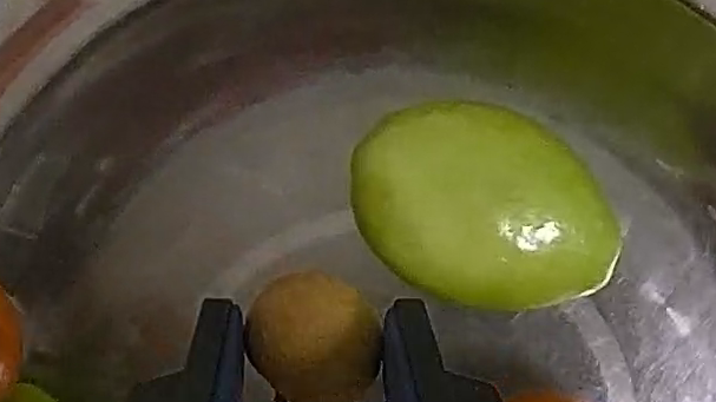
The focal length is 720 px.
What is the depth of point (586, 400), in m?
0.14
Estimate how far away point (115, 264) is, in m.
0.18
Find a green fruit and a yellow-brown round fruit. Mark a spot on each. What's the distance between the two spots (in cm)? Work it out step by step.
Green fruit: at (468, 201), depth ~ 12.5 cm
Yellow-brown round fruit: at (310, 323), depth ~ 12.2 cm
Gap across the image ~ 3.5 cm
Depth gap = 12.5 - 12.2 = 0.3 cm
Total distance = sqrt(gap across the image**2 + depth gap**2) = sqrt(3.5**2 + 0.3**2) = 3.5 cm
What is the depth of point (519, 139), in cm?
12.7
